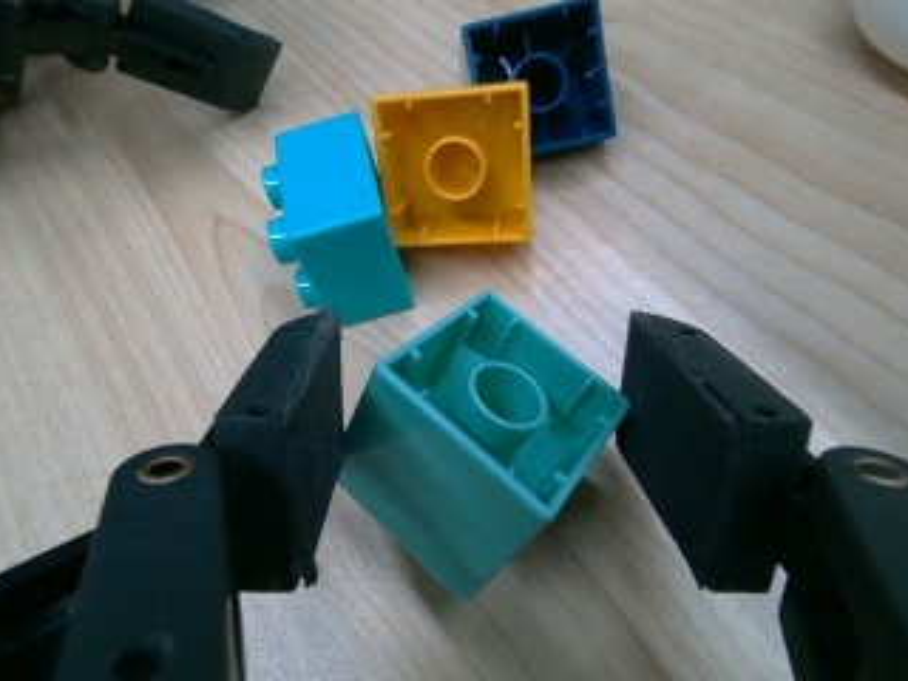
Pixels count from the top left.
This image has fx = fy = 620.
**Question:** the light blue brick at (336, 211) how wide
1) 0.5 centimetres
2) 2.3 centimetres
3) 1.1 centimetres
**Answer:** 2)

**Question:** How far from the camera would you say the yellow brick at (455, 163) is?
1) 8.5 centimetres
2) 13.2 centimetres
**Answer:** 2)

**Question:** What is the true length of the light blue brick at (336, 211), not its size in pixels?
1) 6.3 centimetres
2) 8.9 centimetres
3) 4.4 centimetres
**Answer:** 3)

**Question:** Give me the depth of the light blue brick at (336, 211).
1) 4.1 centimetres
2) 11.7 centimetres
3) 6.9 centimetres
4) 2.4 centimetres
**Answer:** 2)

